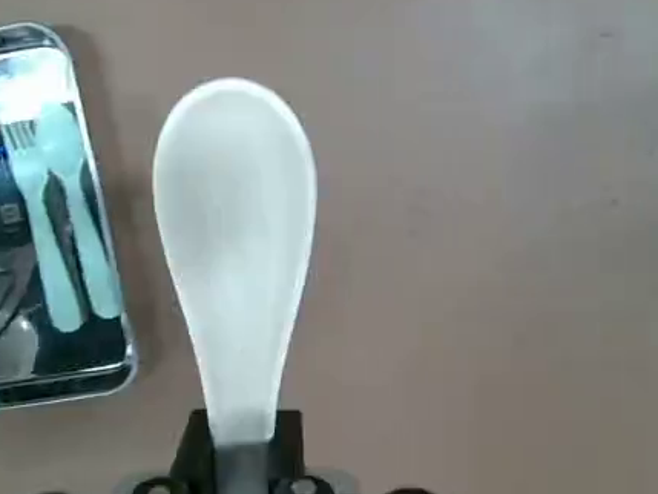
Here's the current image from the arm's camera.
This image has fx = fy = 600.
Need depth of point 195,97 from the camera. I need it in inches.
5.4 in
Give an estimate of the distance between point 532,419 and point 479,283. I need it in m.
0.115 m
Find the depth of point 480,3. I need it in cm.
39.4 cm
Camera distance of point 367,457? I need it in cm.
46.3 cm
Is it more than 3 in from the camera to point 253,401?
yes
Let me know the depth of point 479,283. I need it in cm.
43.5 cm
